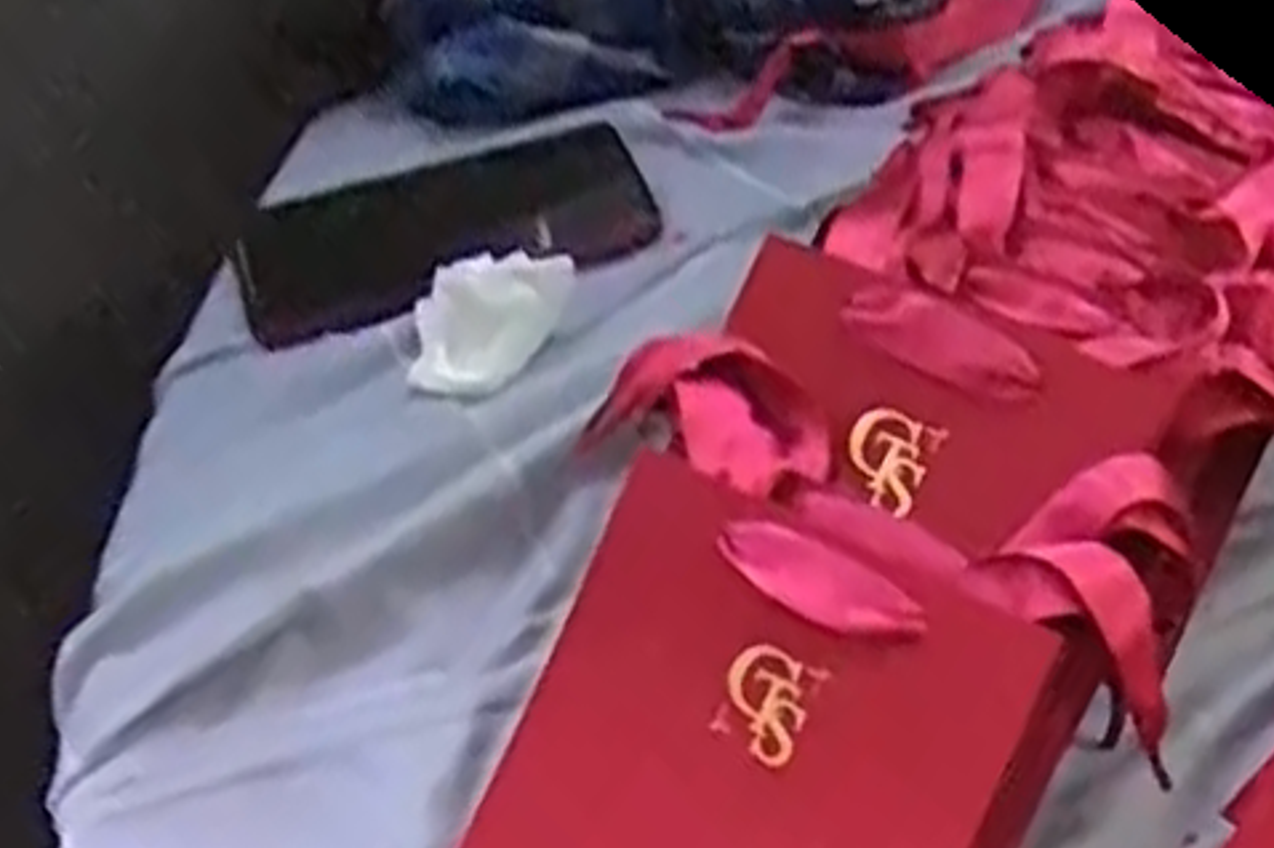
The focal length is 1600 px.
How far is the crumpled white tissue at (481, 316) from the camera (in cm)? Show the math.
Endpoints: (413, 312), (564, 312)
Actual span ~ 5.6 cm
Apparent span = 564 - 413 = 151 px
Depth = focal length * actual span / apparent span = 1600 * 5.6 / 151 = 59.3 cm
